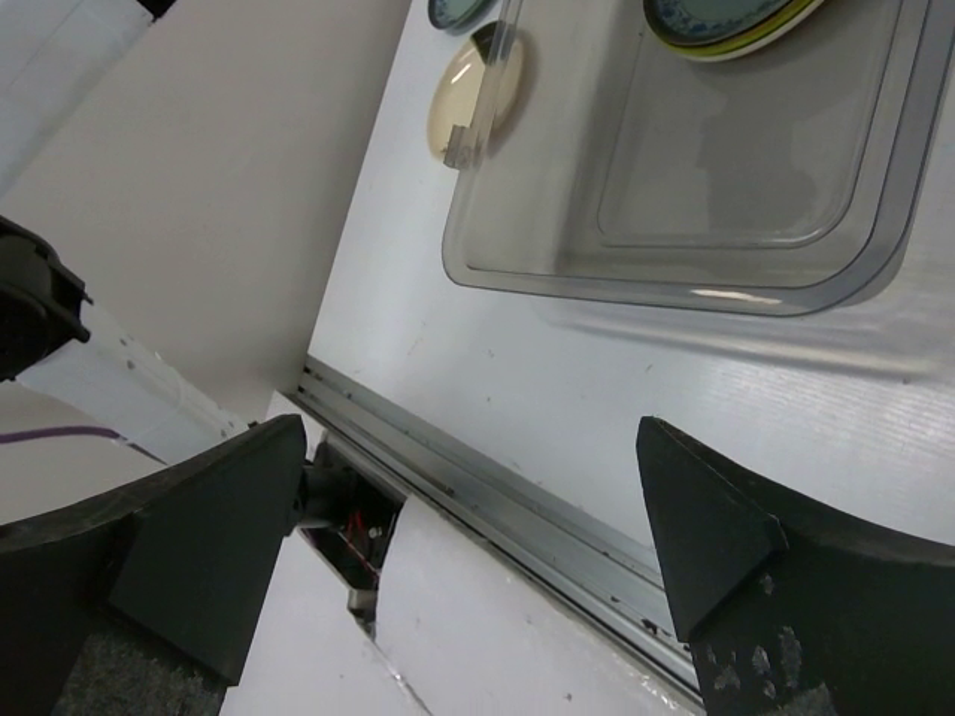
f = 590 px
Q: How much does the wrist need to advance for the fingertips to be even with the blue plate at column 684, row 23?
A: 33.4 centimeters
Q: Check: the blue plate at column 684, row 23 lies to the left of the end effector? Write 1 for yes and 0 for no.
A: 0
